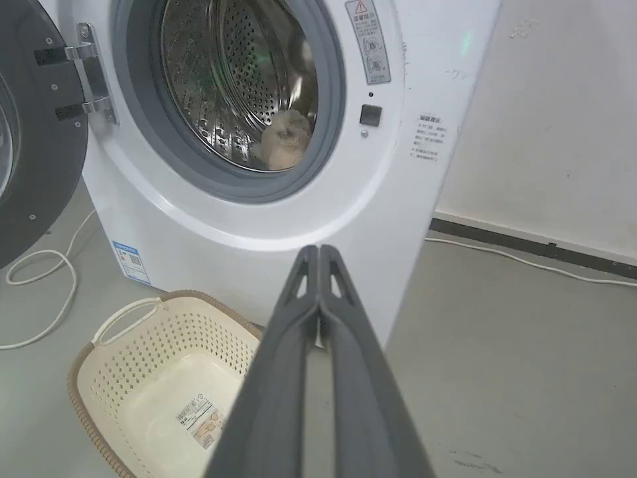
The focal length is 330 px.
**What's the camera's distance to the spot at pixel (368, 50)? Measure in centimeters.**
33.3 cm

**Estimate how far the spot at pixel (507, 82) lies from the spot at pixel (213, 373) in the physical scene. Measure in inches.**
35.1 in

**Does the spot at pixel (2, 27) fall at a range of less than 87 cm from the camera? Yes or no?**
Yes

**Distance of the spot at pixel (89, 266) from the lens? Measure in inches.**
32.2 in

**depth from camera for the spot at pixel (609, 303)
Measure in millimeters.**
826 mm

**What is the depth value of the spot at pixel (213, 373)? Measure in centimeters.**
61.1 cm

